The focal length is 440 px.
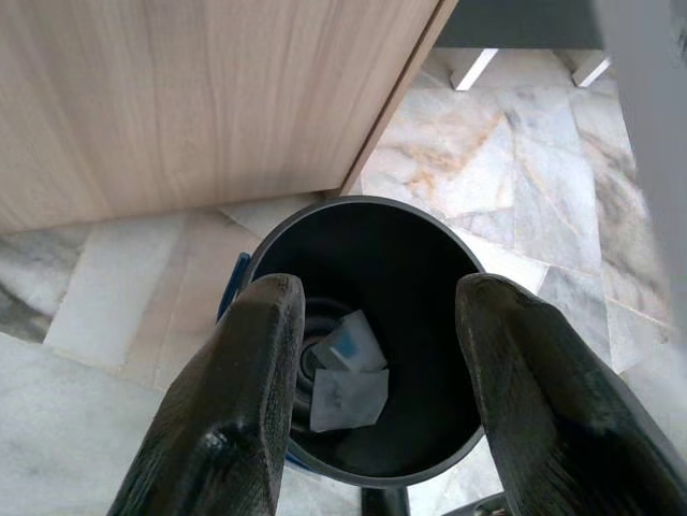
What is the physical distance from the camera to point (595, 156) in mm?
1087

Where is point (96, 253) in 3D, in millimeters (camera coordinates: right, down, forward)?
(-378, -7, 660)

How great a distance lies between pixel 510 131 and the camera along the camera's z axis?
40.34 inches

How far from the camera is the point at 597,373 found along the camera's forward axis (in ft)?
0.20

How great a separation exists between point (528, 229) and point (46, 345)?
2.910 feet

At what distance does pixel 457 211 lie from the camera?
89.5 cm

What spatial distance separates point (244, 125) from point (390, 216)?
19.6 cm

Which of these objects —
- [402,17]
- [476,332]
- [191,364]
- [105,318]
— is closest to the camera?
[191,364]

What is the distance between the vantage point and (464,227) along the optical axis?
885 millimetres

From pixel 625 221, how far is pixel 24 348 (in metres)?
1.21

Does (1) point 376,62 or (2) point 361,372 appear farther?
(2) point 361,372

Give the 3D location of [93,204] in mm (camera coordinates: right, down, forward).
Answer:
(-325, -68, 562)

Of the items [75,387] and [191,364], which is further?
[75,387]

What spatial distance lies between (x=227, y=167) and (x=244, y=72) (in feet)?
0.58

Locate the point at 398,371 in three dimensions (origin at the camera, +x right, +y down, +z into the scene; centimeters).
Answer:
(7.9, 17.3, 66.9)

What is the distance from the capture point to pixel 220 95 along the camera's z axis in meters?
0.43

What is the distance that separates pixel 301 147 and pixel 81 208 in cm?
29.2

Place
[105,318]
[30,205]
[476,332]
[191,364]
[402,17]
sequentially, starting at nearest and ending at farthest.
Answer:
[191,364]
[476,332]
[402,17]
[30,205]
[105,318]

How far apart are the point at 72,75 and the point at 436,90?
802 millimetres

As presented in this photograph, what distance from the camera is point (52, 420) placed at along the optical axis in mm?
574

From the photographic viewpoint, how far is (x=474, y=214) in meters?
0.91

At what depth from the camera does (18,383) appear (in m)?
0.58

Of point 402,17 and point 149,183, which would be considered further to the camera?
point 149,183
